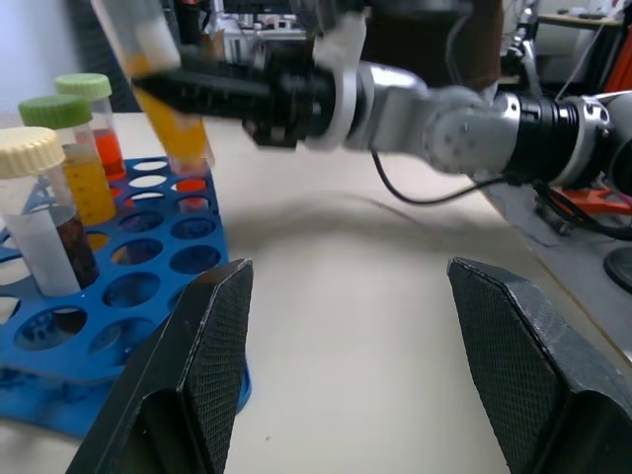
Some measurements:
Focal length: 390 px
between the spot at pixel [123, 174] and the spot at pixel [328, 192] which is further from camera The spot at pixel [328, 192]
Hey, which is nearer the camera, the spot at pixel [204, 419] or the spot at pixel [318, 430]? The spot at pixel [204, 419]
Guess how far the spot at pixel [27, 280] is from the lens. 198 mm
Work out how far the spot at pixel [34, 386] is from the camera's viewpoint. 195 mm
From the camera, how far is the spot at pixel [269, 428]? 183 mm
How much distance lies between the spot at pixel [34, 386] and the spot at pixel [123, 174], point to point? 177 mm
